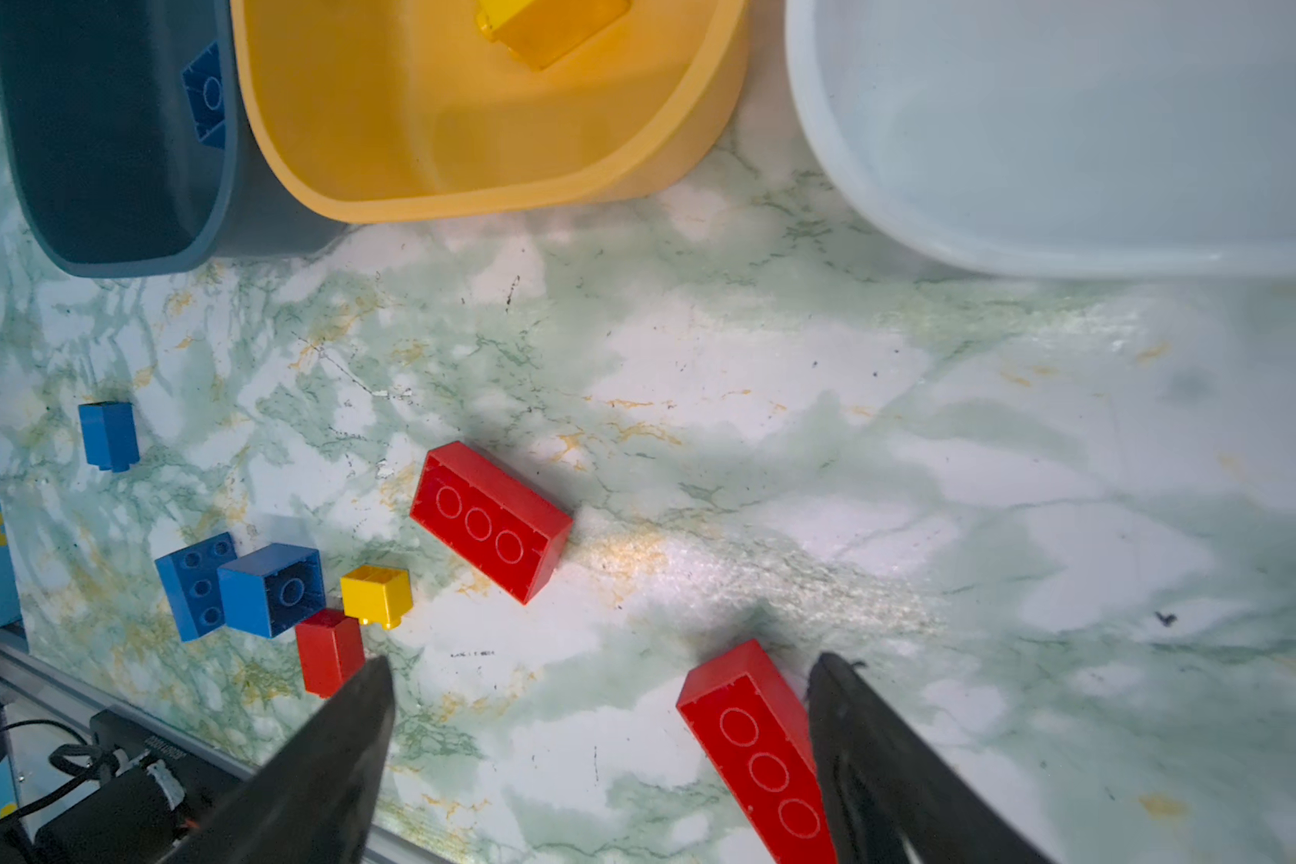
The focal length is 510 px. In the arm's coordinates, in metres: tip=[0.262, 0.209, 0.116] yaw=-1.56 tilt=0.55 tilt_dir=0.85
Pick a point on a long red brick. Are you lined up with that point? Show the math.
Long red brick: pixel (754, 747)
Where the gripper would land: (709, 504)
Offset right in the picture ≈ 0.020 m
Offset up in the picture ≈ -0.072 m
Picture right, in the arm's axes = (cos(yaw), sin(yaw)) = (cos(-1.56), sin(-1.56)) = (0.011, -1.000)
Picture up, in the arm's axes = (-sin(yaw), cos(yaw)) = (1.000, 0.011)
Move = offset right * picture right + offset up * picture up = 0.020 * (0.011, -1.000) + (-0.072) * (1.000, 0.011) = (-0.072, -0.021) m
Goal = tip + move = (0.262, 0.209) + (-0.072, -0.021) = (0.190, 0.188) m
Distance to move = sqrt((-0.072)^2 + (-0.021)^2) = 0.075 m
Lined up (within 0.02 m)? 0.075 >= 0.02, so no
